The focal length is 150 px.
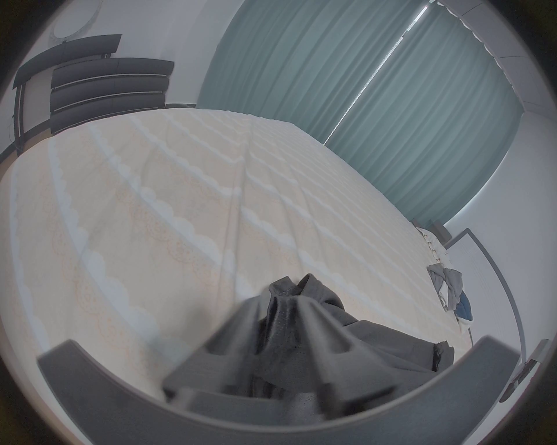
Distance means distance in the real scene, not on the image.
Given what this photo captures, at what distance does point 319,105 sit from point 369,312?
1565mm

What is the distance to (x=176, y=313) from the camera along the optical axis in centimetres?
8.0

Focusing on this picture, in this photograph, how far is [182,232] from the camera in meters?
0.122

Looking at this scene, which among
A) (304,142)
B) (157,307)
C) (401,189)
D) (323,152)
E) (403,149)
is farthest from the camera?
(401,189)

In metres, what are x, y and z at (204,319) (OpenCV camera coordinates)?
(-0.052, 0.068, 0.088)

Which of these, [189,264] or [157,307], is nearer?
[157,307]

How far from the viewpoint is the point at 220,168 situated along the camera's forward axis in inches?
8.52

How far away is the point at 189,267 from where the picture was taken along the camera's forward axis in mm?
107

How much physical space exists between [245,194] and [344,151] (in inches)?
55.79

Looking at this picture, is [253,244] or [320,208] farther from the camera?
[320,208]

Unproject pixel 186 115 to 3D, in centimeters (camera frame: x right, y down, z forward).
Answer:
(-22.3, -26.4, 28.5)

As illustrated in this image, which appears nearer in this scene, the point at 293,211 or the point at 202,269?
the point at 202,269

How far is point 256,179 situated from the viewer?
0.242 meters

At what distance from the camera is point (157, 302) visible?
0.078 m

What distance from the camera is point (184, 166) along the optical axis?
0.179 m

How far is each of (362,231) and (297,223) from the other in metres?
0.199

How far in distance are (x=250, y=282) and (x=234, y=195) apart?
0.111m

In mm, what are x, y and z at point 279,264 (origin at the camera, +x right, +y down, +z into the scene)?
(2, 44, 155)

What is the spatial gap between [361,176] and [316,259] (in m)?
1.058

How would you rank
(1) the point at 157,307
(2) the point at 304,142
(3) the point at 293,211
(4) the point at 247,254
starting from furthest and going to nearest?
(2) the point at 304,142
(3) the point at 293,211
(4) the point at 247,254
(1) the point at 157,307

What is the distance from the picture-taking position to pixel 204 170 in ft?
0.638

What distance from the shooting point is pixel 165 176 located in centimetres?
15.2

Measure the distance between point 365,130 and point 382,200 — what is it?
0.759 meters
